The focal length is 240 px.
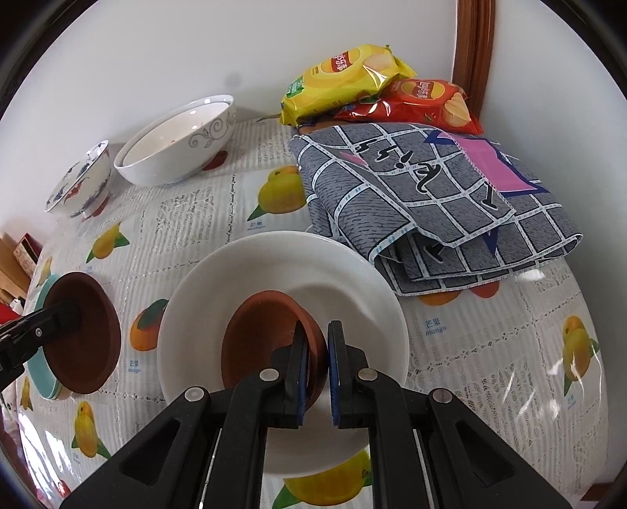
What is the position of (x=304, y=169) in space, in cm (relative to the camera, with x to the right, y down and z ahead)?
(-1.2, -8.1, 18.9)

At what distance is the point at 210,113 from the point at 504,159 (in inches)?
16.43

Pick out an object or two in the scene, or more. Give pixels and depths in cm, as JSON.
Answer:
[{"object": "folded checked cloth", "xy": [431, 196], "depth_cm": 18.1}, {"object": "white bowl", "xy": [282, 266], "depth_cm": 13.5}]

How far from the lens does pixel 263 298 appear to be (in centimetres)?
12.1

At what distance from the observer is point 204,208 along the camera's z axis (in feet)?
0.765

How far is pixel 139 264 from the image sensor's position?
20.6 cm

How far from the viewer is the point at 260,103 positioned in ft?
1.146

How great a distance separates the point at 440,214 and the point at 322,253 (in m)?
0.107

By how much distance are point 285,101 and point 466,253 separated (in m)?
0.282

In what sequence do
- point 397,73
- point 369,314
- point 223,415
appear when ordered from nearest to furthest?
point 223,415 < point 369,314 < point 397,73

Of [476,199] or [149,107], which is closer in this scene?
[476,199]

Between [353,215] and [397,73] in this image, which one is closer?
[353,215]

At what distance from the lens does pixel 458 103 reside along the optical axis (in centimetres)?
21.5

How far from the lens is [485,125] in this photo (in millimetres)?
346

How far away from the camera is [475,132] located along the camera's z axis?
218 millimetres

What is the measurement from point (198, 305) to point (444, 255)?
0.540 feet

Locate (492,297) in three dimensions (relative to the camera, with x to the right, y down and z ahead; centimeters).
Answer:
(14.1, 2.5, 15.9)

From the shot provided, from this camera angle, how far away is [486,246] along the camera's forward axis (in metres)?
0.162
